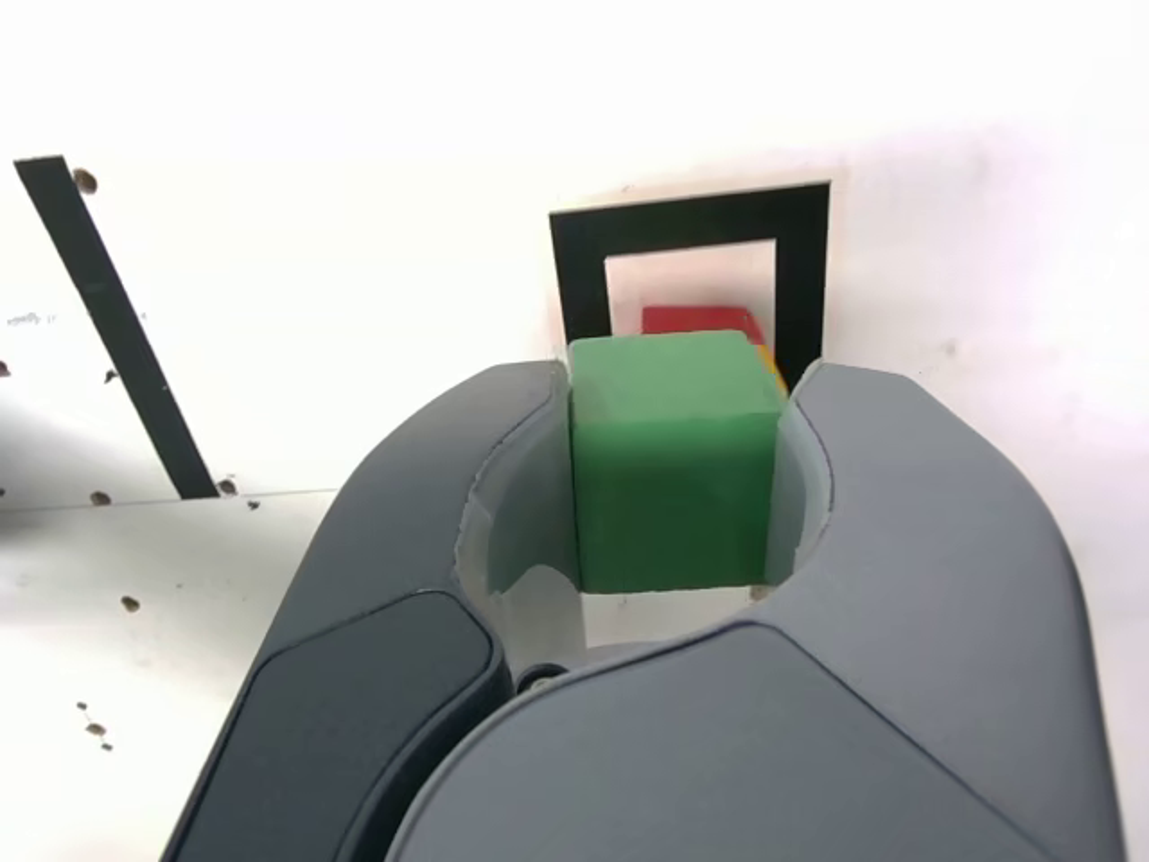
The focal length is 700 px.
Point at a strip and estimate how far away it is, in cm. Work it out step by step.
Location: (117, 325)
Endpoints: (37, 161), (204, 497)
Apparent size = √((204 − 37)² + (497 − 161)²) = 375 px
Physical size ≈ 14.8 cm
Distance = focal length × physical size / apparent size = 700 × 14.8 / 375 = 27.6 cm
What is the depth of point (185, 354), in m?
0.286
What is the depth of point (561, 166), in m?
0.241
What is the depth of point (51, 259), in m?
0.270
